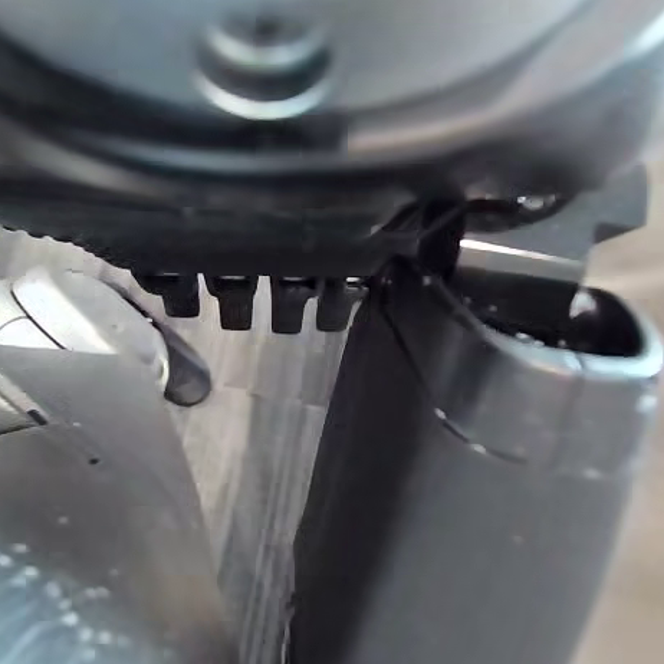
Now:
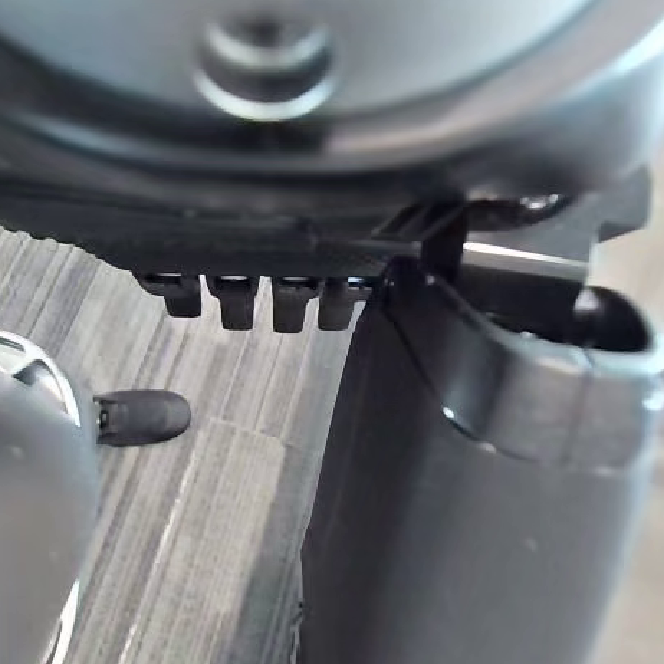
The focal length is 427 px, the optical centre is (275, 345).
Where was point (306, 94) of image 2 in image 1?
moved
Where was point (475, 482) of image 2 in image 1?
moved
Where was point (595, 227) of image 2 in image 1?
on the gripper
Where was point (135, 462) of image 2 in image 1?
hidden
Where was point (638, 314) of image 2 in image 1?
on the gripper
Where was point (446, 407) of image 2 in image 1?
moved
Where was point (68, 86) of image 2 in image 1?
on the gripper
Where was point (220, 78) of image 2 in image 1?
moved
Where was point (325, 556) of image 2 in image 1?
on the gripper
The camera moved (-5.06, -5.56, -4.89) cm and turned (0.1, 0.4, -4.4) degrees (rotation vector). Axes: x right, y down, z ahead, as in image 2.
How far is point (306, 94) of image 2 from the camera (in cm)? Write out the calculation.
Same point in image 1: it moved, so can't triangulate
Depth: about 4.5 cm
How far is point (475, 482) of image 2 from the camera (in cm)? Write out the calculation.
Same point in image 1: it moved, so can't triangulate
Depth: about 4.8 cm
